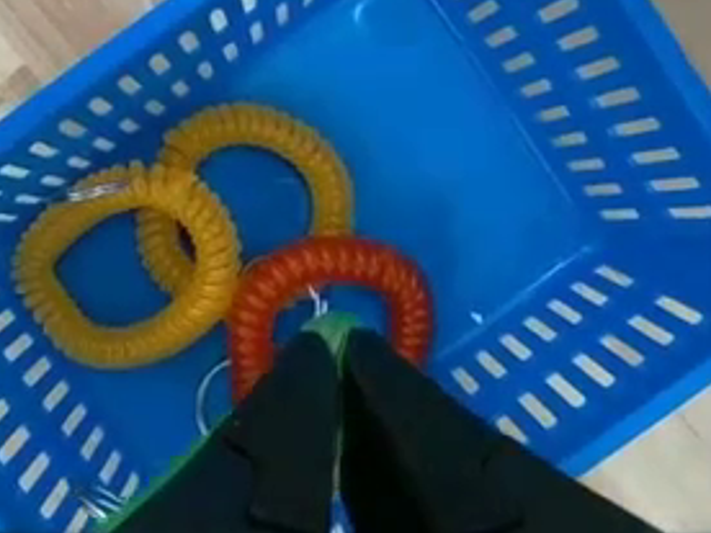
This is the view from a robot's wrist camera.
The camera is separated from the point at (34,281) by nineteen centimetres.
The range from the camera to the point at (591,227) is twenty-one centimetres.
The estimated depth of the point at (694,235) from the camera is eighteen centimetres.
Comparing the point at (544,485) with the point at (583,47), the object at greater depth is the point at (583,47).
